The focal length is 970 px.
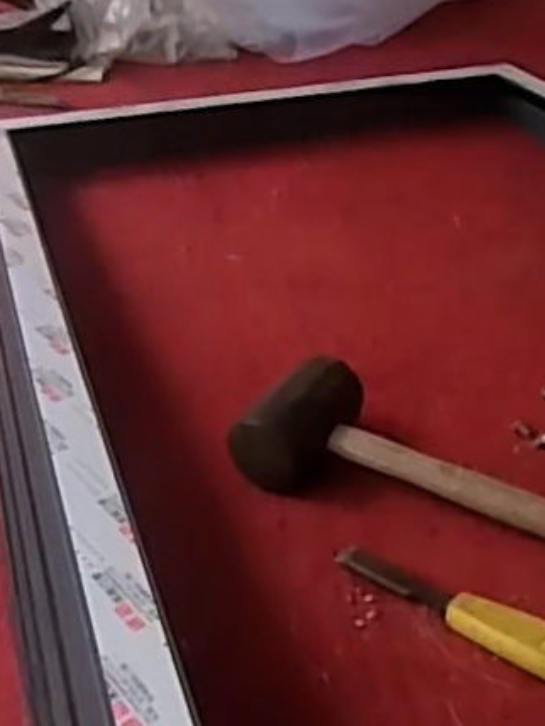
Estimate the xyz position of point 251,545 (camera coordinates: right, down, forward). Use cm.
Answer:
(-1.4, 11.7, 61.2)

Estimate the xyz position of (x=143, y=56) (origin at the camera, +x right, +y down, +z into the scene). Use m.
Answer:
(-0.192, -0.454, 1.509)

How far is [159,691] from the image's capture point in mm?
415

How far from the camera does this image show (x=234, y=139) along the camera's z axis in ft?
3.885

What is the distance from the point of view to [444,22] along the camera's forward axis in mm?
1614

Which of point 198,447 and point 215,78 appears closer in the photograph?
point 198,447

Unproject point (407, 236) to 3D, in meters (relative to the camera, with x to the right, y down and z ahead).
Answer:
(0.140, -0.131, 1.019)

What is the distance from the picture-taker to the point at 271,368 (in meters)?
0.785

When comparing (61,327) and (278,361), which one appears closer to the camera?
(61,327)

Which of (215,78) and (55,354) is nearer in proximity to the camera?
(55,354)

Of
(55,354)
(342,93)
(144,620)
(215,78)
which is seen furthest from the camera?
(215,78)

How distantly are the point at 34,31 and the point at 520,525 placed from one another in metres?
1.195

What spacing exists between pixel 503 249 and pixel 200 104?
45.4 cm

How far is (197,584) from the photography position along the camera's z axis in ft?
1.876

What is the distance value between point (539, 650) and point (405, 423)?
22.8cm

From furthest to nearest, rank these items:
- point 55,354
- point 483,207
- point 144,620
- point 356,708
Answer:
point 483,207 > point 55,354 > point 356,708 > point 144,620

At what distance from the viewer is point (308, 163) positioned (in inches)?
46.15

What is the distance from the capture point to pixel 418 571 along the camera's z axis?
0.604 meters

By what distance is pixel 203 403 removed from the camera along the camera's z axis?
736mm

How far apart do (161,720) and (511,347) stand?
1.668ft

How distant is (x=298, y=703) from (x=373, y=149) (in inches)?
32.05

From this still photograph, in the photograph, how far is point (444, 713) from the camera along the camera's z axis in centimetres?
49.9

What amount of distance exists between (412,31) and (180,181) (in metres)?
0.675
